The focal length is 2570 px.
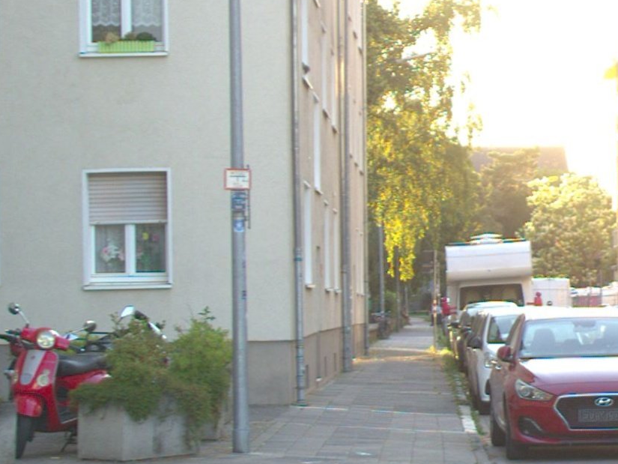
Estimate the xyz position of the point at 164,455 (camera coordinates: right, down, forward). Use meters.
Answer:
(-1.30, 1.99, 23.11)

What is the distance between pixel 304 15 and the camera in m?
34.6

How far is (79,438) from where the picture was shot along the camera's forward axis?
929 inches

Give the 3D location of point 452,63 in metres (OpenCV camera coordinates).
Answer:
(4.27, -5.01, 76.85)

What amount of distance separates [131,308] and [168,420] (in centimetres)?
1169

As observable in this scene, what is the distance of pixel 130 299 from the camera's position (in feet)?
114

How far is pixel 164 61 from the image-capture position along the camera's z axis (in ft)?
114

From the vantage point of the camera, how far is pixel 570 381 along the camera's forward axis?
979 inches

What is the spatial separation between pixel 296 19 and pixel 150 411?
496 inches

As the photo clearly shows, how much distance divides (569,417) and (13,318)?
1213cm

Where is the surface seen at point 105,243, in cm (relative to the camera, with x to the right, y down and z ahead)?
(-272, 16, 3464)

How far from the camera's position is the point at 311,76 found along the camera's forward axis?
3476 cm

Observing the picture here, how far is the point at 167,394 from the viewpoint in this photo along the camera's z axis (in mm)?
23220

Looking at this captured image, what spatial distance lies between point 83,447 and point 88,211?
36.6ft

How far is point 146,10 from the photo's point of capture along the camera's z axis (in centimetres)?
3498

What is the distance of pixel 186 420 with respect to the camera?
917 inches
